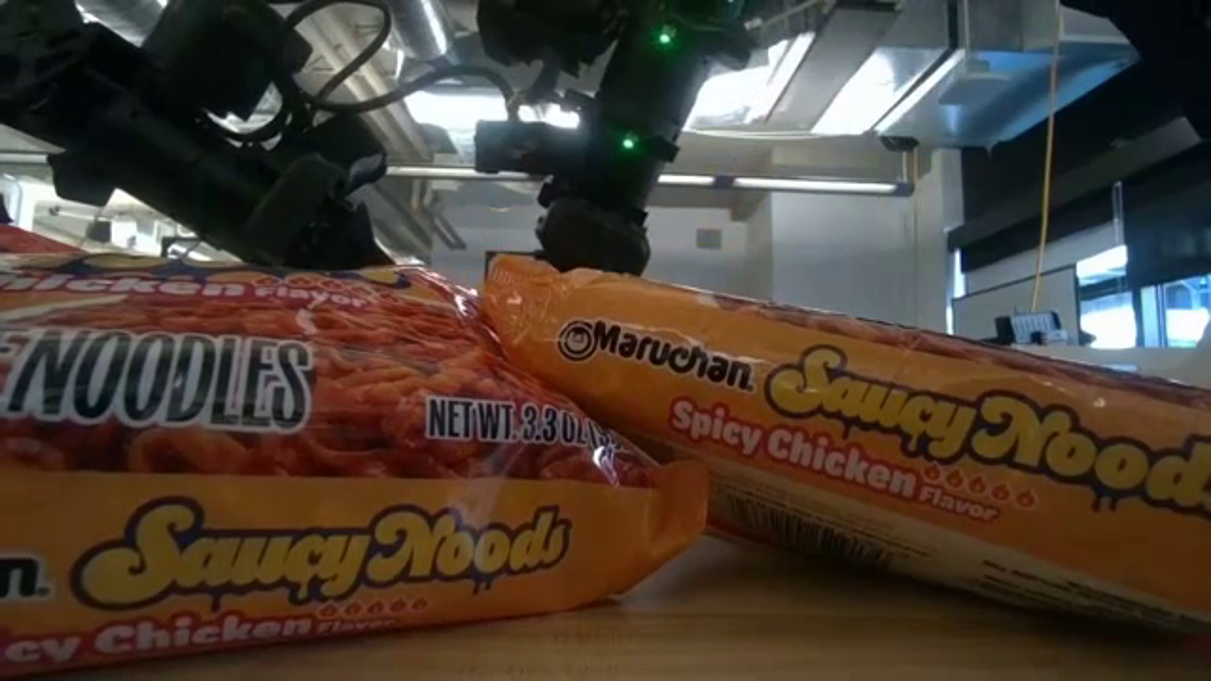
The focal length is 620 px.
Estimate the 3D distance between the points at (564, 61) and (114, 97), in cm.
26.7
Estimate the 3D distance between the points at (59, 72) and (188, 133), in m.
0.067
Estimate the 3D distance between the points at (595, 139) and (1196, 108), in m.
0.377
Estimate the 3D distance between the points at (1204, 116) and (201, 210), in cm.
60.1
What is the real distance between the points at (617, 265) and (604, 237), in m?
0.016
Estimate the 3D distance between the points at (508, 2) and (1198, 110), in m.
0.428
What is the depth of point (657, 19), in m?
0.337
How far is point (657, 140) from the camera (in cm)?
35.7
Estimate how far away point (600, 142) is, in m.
0.354
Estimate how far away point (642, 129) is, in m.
0.350
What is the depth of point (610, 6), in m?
0.349
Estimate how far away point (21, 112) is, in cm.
34.3
